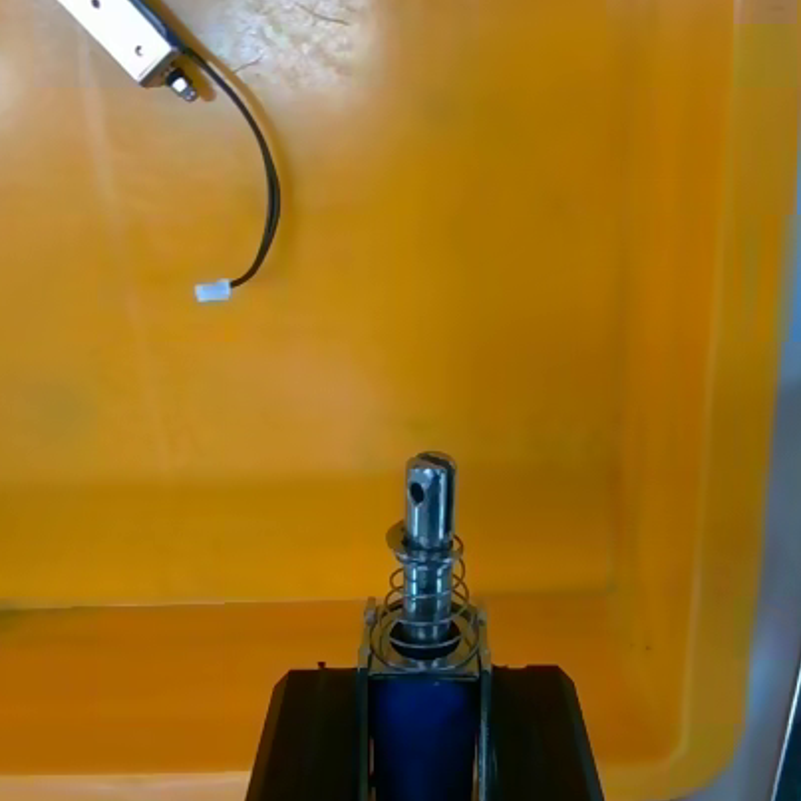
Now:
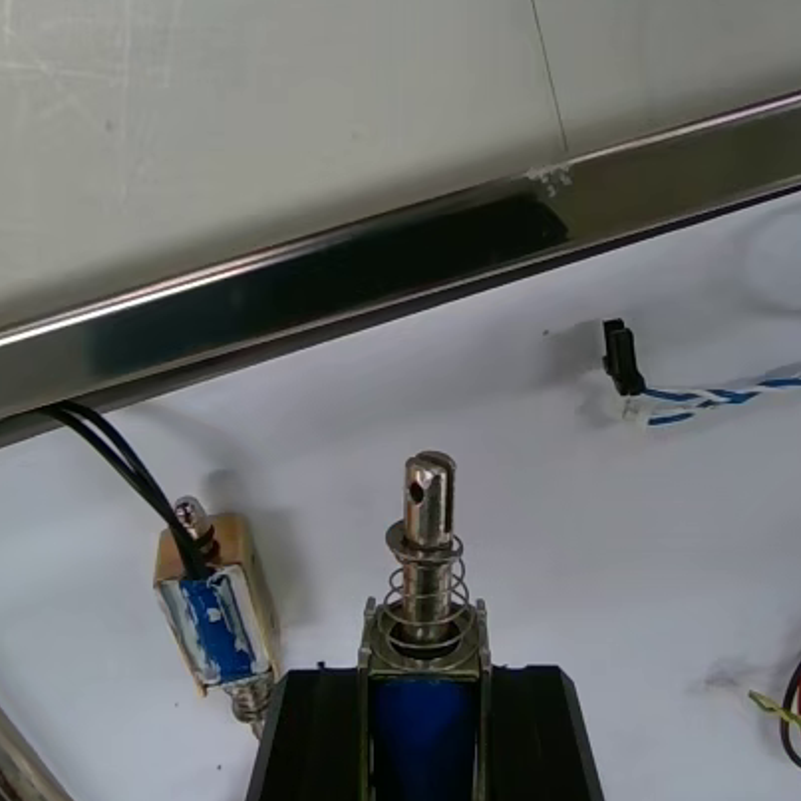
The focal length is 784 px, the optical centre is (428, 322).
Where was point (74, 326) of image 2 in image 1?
out of view
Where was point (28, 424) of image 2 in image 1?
out of view
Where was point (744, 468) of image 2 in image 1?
out of view
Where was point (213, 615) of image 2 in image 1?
out of view
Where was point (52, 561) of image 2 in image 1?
out of view
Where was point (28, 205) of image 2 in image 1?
out of view
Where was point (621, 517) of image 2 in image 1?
out of view
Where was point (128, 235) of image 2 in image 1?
out of view
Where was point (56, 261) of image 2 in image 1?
out of view
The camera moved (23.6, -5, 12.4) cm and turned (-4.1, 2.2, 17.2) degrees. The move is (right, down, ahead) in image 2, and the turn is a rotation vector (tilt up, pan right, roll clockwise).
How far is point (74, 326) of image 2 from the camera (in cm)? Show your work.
Same point in image 1: out of view, so can't triangulate
Estimated depth ~ 9.7 cm
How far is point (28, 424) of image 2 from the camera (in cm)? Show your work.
Same point in image 1: out of view, so can't triangulate
Estimated depth ~ 13.0 cm
